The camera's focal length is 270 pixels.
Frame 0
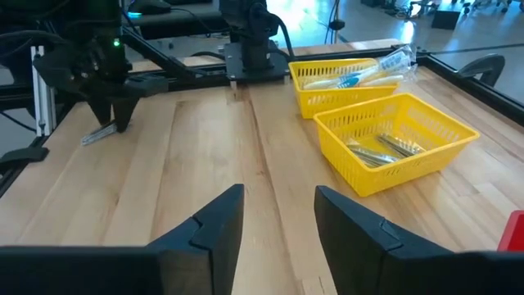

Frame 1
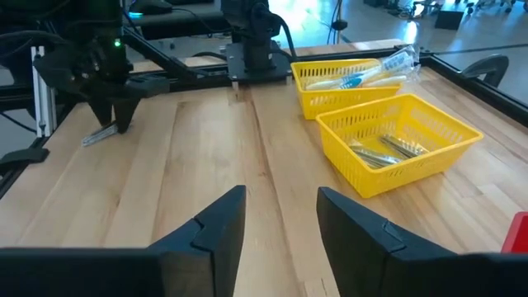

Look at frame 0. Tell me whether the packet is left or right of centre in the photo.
left
